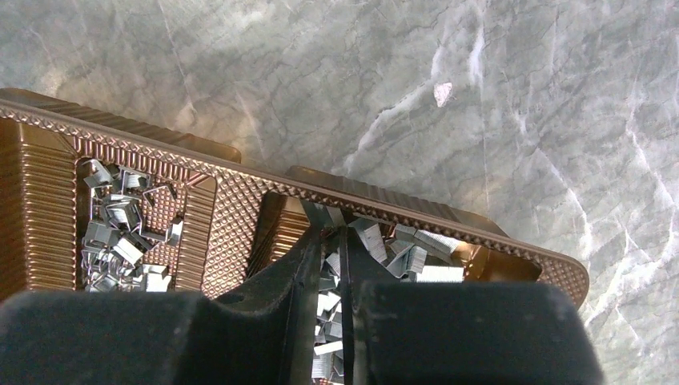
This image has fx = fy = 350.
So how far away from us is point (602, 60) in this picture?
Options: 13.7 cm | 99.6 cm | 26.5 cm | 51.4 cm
13.7 cm
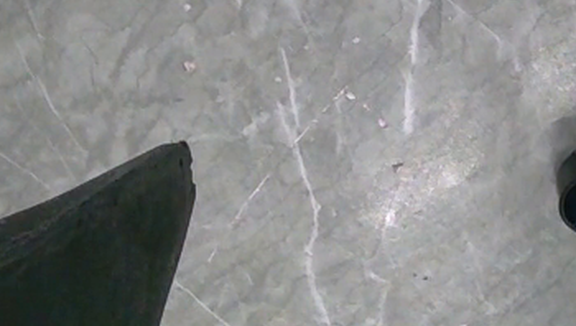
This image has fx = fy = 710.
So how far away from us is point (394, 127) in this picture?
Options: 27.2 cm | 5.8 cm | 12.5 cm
27.2 cm
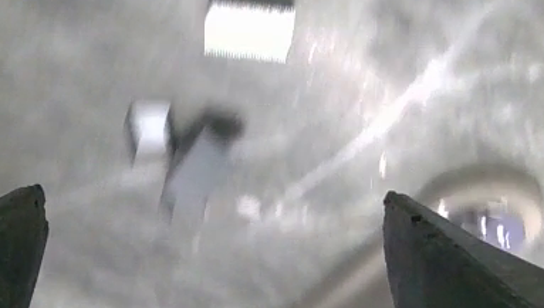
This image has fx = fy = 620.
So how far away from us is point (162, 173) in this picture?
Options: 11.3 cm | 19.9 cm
19.9 cm
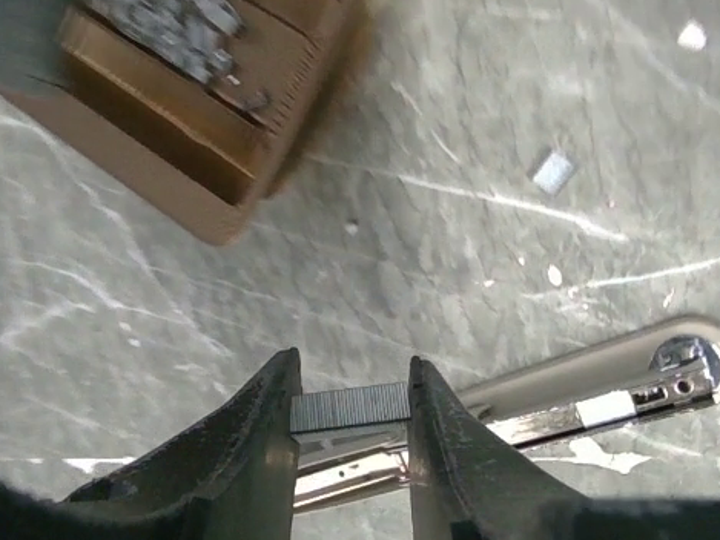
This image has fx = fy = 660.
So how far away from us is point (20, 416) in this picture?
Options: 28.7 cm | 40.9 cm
40.9 cm
